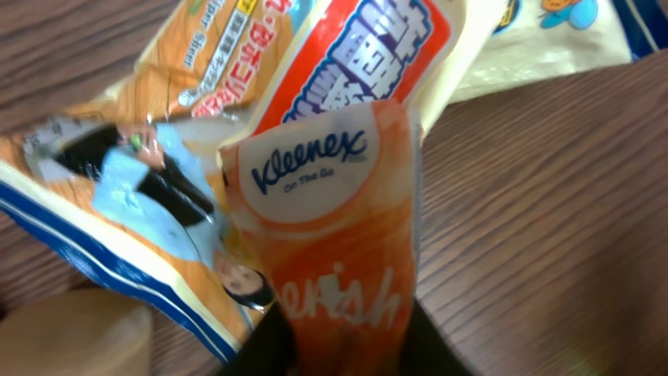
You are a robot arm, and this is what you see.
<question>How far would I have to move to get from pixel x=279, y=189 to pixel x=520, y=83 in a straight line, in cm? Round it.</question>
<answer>14 cm</answer>
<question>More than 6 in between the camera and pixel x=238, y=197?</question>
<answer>no</answer>
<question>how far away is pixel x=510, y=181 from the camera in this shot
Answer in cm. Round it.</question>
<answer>Somewhere near 17 cm.</answer>
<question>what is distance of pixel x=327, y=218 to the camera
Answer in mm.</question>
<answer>68 mm or so.</answer>
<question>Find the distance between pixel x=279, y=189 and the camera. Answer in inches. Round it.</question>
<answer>I'd estimate 3 in.</answer>
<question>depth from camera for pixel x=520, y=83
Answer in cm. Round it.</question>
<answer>16 cm or so.</answer>
